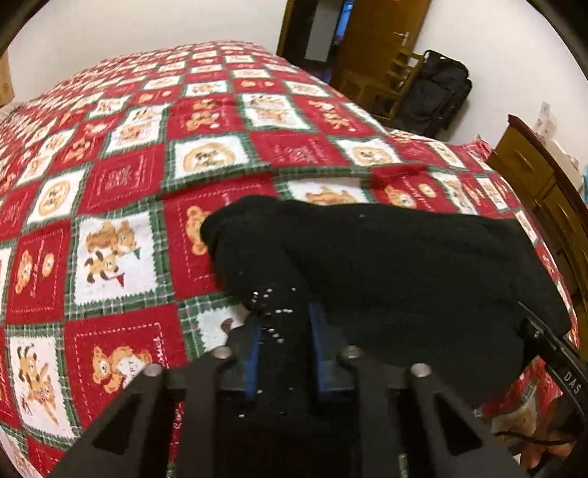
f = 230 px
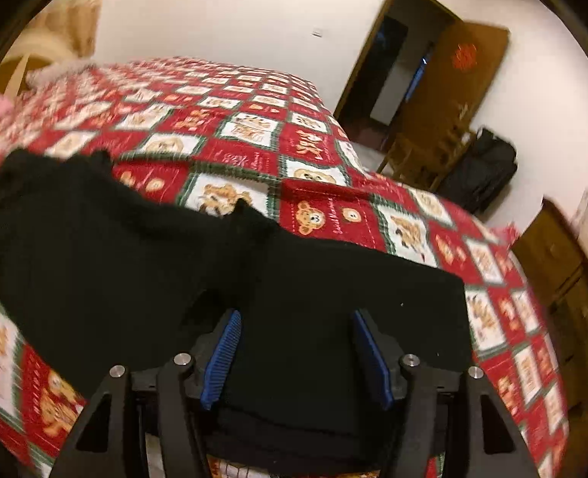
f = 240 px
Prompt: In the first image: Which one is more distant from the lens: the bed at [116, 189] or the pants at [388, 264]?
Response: The bed, by depth.

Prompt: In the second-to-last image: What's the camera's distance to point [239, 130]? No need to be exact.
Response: That's 24 cm.

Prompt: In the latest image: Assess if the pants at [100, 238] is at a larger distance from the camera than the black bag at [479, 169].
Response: no

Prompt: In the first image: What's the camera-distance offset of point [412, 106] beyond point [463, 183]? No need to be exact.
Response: I'd say 110 cm.

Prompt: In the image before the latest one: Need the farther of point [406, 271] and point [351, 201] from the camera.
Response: Point [351, 201], it's more distant.

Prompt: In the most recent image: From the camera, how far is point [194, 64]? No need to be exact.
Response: 83 cm or so.

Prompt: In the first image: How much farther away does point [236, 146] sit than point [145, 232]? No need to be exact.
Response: Close to 7 cm.

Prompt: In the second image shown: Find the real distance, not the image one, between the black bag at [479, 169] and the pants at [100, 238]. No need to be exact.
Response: Roughly 183 cm in a straight line.

